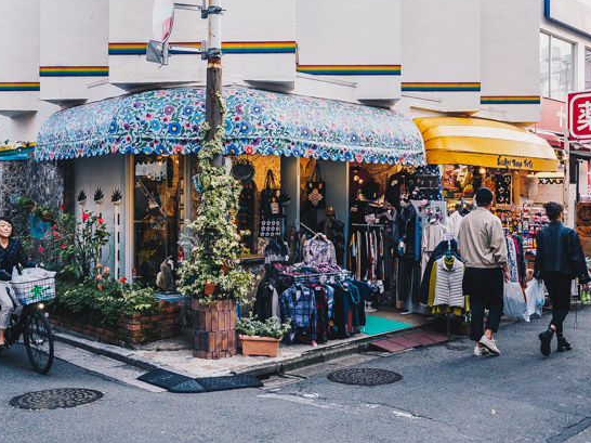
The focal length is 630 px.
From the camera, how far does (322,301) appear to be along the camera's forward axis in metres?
8.95

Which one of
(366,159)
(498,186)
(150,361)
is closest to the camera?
(150,361)

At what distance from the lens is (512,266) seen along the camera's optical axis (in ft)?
37.0

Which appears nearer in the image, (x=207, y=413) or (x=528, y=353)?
(x=207, y=413)

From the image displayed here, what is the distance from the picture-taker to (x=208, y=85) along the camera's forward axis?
8.18 metres

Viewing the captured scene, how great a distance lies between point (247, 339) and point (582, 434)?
4.05 meters

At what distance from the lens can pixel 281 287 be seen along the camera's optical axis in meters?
9.05

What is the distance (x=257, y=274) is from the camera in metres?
10.6

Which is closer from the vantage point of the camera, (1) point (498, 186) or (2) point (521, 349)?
(2) point (521, 349)

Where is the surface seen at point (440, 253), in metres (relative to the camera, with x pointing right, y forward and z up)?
(2.26, 9.96, -0.51)

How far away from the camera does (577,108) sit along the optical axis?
14144 mm

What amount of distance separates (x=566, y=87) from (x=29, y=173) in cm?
1448

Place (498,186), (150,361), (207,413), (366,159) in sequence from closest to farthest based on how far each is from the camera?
(207,413)
(150,361)
(366,159)
(498,186)

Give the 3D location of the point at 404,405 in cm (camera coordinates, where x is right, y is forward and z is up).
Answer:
(111, 655, -188)

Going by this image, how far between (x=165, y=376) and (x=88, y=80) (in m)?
5.89

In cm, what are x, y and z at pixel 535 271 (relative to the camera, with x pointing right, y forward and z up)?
(344, 919, -71)

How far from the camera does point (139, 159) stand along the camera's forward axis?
33.5ft

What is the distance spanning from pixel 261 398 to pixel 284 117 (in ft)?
12.9

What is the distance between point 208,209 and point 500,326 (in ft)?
19.1

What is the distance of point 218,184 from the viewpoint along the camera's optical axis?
815 cm

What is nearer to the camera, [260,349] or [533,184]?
[260,349]

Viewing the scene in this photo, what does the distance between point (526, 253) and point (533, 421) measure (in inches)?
298

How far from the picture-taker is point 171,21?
8.12 m
